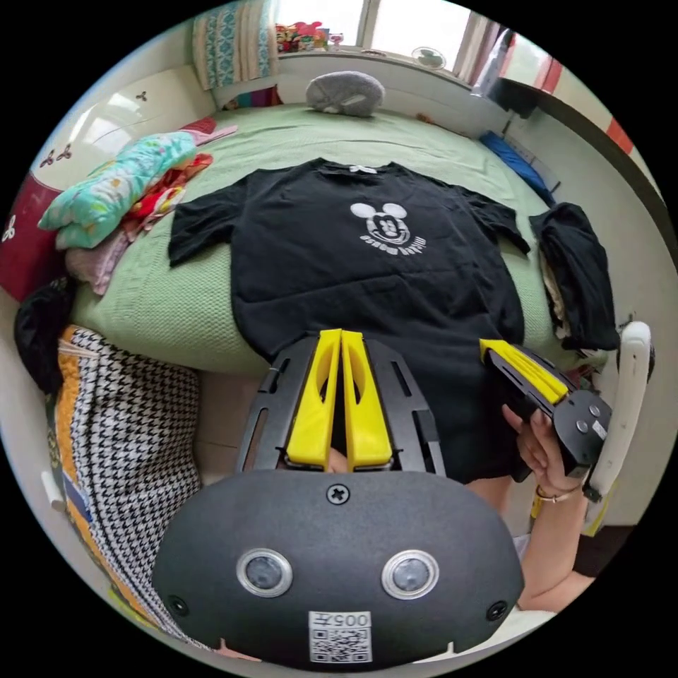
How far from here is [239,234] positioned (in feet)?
1.14

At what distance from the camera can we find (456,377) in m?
0.29

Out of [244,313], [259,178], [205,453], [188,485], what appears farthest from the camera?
[205,453]

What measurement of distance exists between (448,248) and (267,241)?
40.1 cm

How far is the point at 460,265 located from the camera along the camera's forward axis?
0.37 m

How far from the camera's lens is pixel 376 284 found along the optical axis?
35.4 centimetres

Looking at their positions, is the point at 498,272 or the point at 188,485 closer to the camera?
the point at 498,272

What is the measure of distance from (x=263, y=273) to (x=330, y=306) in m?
0.14

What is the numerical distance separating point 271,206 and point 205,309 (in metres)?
0.27

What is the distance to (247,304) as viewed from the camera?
33.2 cm

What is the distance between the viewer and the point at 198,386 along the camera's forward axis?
0.75m

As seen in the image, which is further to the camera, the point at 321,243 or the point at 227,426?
the point at 227,426

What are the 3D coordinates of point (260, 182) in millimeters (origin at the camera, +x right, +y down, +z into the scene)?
(-208, -417, 391)

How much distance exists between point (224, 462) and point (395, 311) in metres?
0.95

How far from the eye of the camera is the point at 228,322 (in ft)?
1.09

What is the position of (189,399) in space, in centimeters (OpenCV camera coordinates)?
(-62.5, 23.3, 65.7)

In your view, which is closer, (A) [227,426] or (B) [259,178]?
(B) [259,178]

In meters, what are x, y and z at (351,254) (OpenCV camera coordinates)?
(0.021, -0.174, 0.368)

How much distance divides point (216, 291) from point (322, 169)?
0.44m

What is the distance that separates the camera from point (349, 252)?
0.37 m

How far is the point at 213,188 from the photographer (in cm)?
41.1

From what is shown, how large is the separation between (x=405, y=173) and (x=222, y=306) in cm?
64.1

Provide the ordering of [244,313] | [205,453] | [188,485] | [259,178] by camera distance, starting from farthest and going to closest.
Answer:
[205,453], [188,485], [259,178], [244,313]
